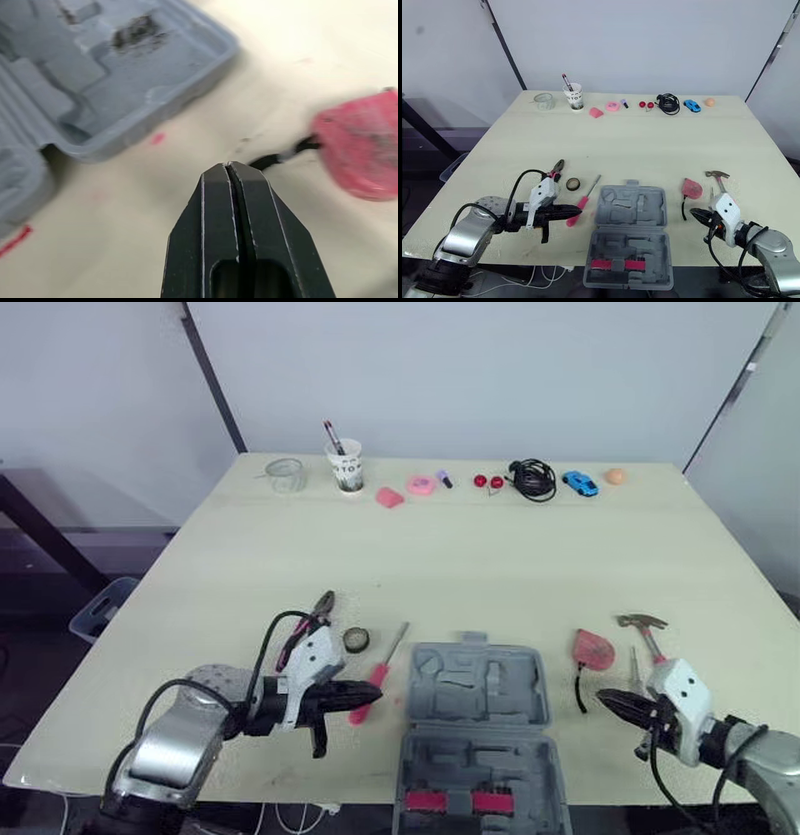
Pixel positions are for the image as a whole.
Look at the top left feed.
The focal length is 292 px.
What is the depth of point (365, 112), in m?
0.158
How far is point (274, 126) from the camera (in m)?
0.176
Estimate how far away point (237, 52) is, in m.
0.180
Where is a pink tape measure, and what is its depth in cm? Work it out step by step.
Position in the image: (377, 144)
Edges: (326, 109), (360, 198)
Size in the image = sqrt((360 - 326)^2 + (198 - 109)^2) = 95 px
Physical size ≈ 5.0 cm
Distance from the camera = focal length * physical size / size in the image = 292 * 5.0 / 95 = 15.4 cm
